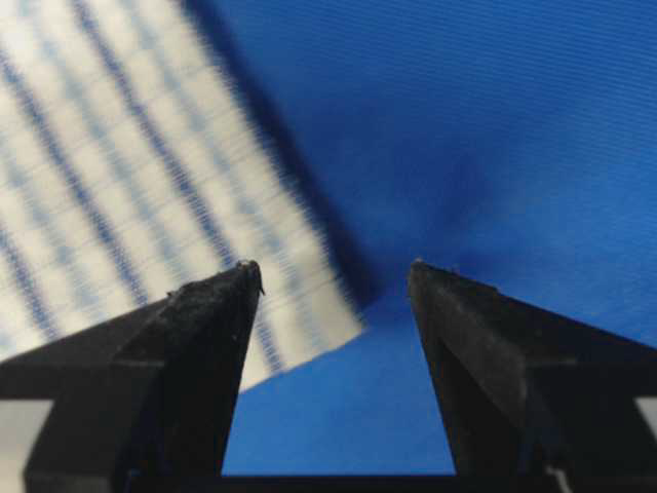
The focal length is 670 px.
closest to cam between the surface at x=623, y=265 and the surface at x=249, y=267?

the surface at x=249, y=267

closest to cam between the surface at x=440, y=103 and the surface at x=39, y=358?

The nearer one is the surface at x=39, y=358.

Depth reading at the surface at x=266, y=374 (cm)? Roughly is fine.

Around 19 centimeters.

